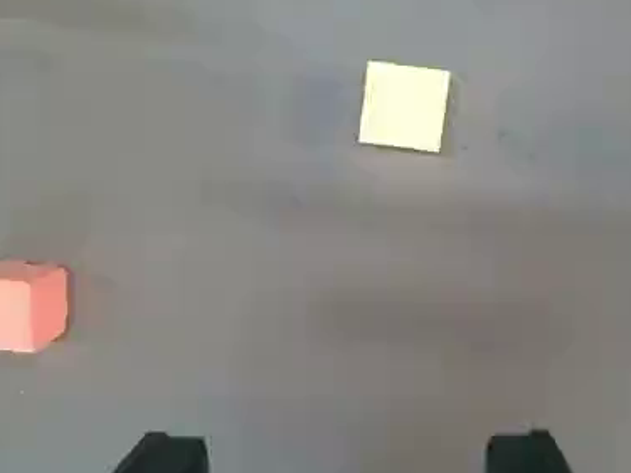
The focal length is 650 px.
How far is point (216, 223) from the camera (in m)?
0.567
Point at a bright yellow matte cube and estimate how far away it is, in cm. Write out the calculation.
Location: (404, 111)
Edge pixels: (364, 101), (444, 112)
Apparent size = √((444 - 364)² + (112 - 101)²) = 81 px
Physical size ≈ 6.0 cm
Distance = focal length × physical size / apparent size = 650 × 6.0 / 81 = 48.1 cm
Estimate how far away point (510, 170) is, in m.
0.553
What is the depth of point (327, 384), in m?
0.594
